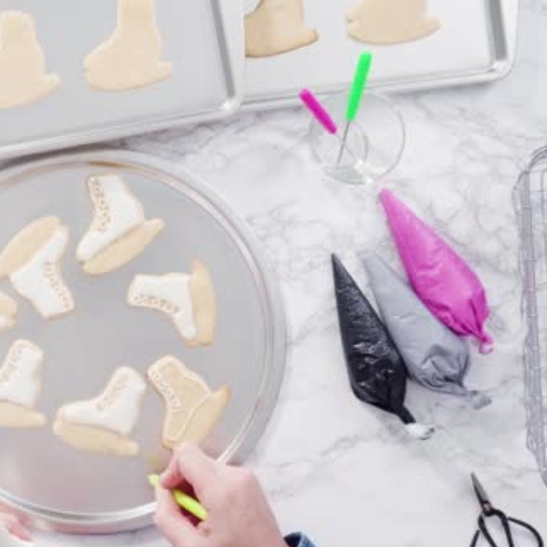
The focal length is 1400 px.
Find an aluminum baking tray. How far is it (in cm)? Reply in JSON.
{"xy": [90, 338], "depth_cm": 131.8}
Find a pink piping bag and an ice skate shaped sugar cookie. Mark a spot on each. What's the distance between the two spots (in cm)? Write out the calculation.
Pink piping bag: at (439, 274), depth ~ 130.2 cm
Ice skate shaped sugar cookie: at (38, 267), depth ~ 130.8 cm
Difference in the image plane ~ 37.2 cm
Depth difference = 130.8 - 130.2 = 0.6 cm
Total distance = sqrt(difference in the image plane**2 + depth difference**2) = sqrt(37.2**2 + 0.6**2) = 37.2 cm
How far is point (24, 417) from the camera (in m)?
1.317
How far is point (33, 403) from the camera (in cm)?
131.8
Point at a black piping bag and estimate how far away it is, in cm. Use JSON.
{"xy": [371, 354], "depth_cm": 130.5}
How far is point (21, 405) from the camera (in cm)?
131.5
